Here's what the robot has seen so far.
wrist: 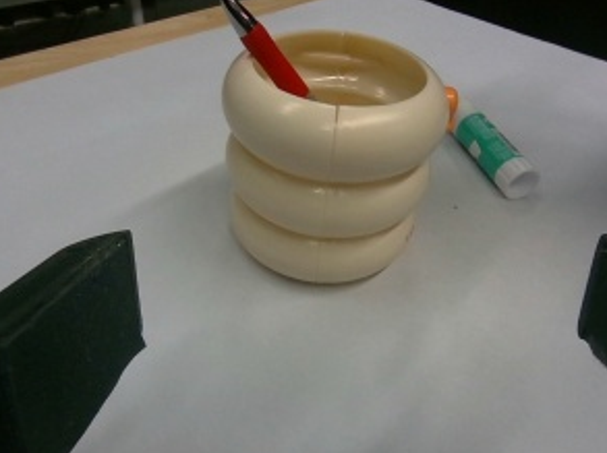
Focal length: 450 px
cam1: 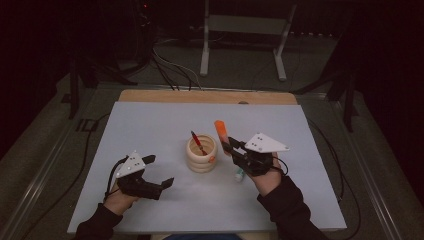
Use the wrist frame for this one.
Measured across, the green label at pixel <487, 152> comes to 22 mm.
